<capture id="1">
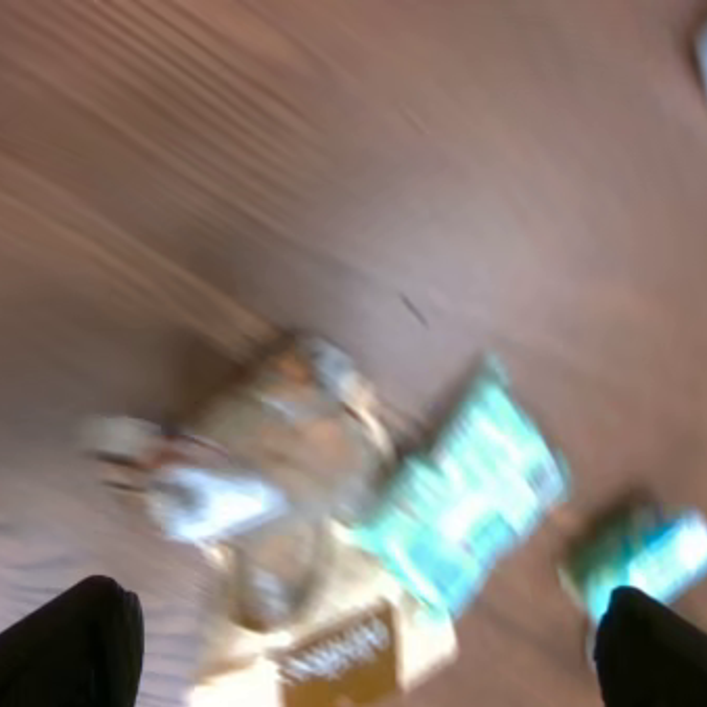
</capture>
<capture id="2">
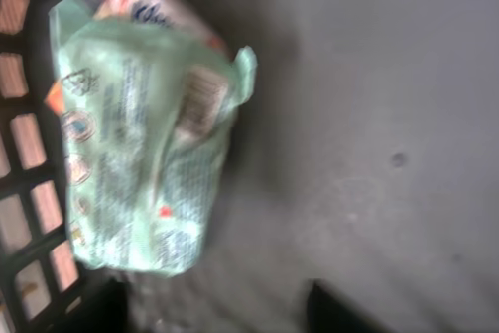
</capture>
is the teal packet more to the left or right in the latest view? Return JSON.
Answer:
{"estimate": "left"}
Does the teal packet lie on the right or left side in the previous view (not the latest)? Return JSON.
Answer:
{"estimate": "right"}
